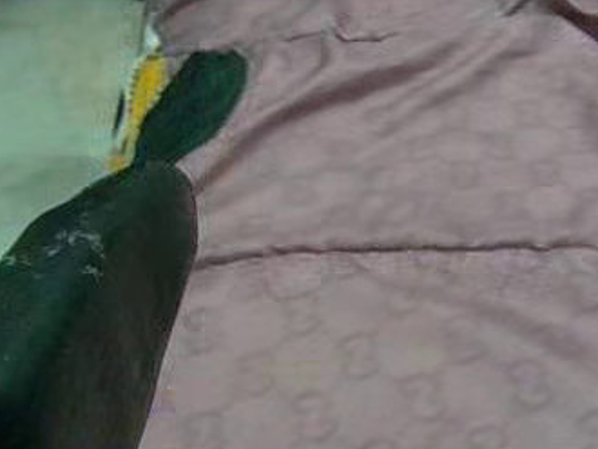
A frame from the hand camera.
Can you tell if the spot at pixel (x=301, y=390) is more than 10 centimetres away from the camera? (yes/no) Yes.
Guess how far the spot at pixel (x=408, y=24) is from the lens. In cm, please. Maybe 35.2 centimetres.
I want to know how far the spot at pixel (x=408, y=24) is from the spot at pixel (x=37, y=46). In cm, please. roughly 79.6 centimetres
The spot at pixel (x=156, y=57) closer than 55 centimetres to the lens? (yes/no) Yes.
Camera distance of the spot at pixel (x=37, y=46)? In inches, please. 40.2 inches.
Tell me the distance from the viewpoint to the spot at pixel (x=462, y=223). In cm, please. The camera is 27.5 centimetres from the spot at pixel (x=462, y=223).
